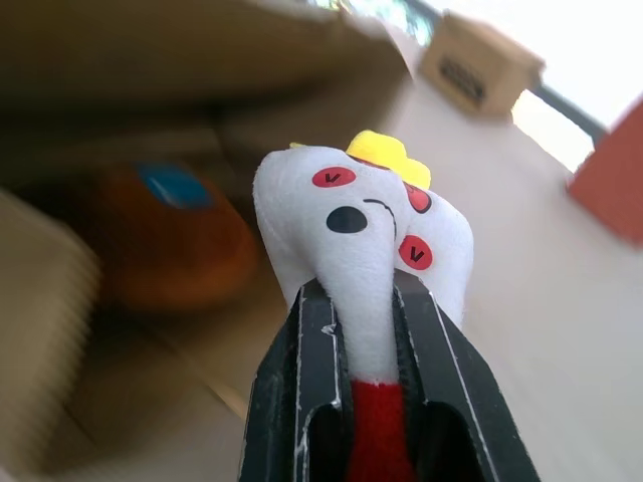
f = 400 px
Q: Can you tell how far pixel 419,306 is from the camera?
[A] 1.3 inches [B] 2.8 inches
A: [B]
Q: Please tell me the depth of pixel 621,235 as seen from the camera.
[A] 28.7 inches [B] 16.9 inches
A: [B]
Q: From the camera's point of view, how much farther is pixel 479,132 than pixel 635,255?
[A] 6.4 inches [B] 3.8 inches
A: [B]
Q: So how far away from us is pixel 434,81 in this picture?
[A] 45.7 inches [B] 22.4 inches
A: [B]
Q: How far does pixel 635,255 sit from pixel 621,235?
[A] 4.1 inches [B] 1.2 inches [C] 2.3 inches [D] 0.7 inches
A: [B]
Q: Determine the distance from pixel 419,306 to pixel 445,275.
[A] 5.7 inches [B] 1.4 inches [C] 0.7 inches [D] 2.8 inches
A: [B]
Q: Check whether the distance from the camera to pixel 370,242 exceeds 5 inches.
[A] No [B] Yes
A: [A]
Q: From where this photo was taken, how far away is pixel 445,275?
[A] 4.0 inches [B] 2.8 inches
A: [A]
